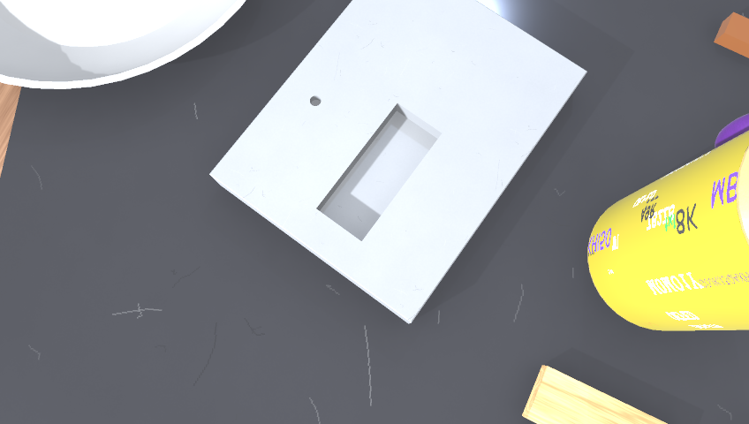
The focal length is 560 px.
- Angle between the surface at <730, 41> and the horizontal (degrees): 89
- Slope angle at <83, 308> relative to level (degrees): 0
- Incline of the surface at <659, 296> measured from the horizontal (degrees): 90
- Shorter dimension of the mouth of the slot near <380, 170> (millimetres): 26
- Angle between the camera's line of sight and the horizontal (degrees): 78
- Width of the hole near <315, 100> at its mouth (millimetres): 5
